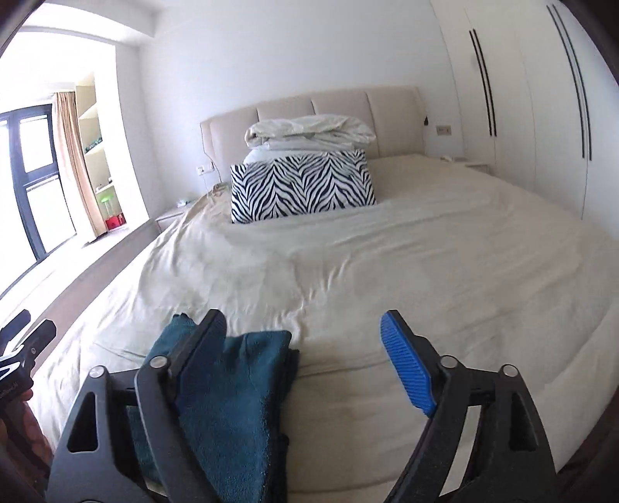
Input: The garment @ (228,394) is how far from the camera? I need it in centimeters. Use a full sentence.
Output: The camera sees the garment @ (228,394) at a depth of 25.0 centimeters.
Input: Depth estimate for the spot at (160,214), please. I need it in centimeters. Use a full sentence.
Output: The distance between the lens and the spot at (160,214) is 220.3 centimeters.
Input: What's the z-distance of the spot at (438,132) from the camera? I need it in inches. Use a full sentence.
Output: Measured from the camera, the spot at (438,132) is 77.1 inches away.
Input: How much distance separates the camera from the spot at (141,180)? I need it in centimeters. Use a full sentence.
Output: The distance from the camera to the spot at (141,180) is 192.9 centimeters.
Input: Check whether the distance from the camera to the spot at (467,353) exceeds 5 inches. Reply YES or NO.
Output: YES
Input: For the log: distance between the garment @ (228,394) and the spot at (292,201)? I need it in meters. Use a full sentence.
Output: The 3D distance between the garment @ (228,394) and the spot at (292,201) comes to 0.842 meters.
